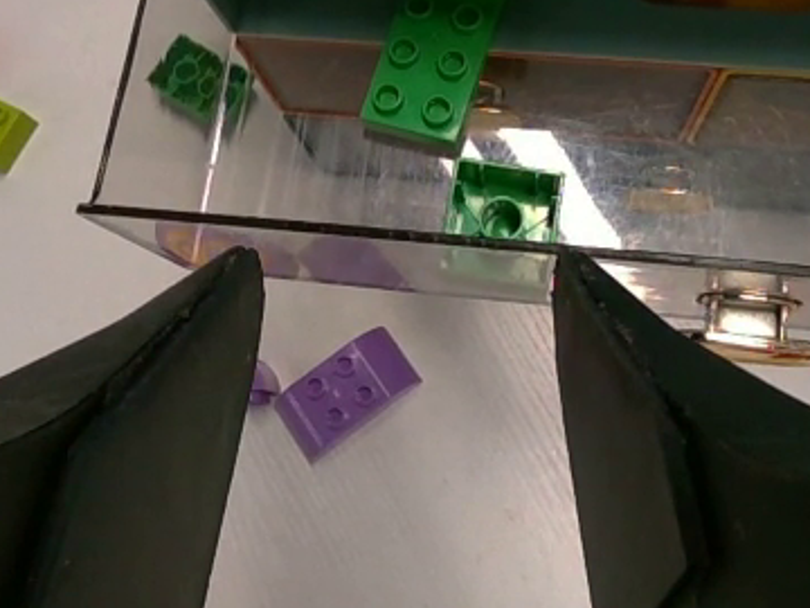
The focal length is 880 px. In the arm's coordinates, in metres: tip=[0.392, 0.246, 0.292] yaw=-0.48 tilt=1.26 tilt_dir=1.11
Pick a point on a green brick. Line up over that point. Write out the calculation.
Green brick: pixel (439, 37)
Going straight down, the gripper lands at: (465, 425)
Gap right in the picture: about -0.003 m
Gap up in the picture: about 0.102 m
Picture right, in the arm's axes = (cos(yaw), sin(yaw)) = (cos(-0.48), sin(-0.48)) = (0.887, -0.462)
Picture up, in the arm's axes = (-sin(yaw), cos(yaw)) = (0.462, 0.887)
Move = gap right * picture right + gap up * picture up = -0.003 * (0.887, -0.462) + 0.102 * (0.462, 0.887) = (0.044, 0.092) m
Goal = tip + move = (0.392, 0.246) + (0.044, 0.092) = (0.436, 0.338) m
Length of the move = sqrt(0.044^2 + 0.092^2) = 0.102 m
Lined up already (within 0.02 m)? 0.102 >= 0.02, so no
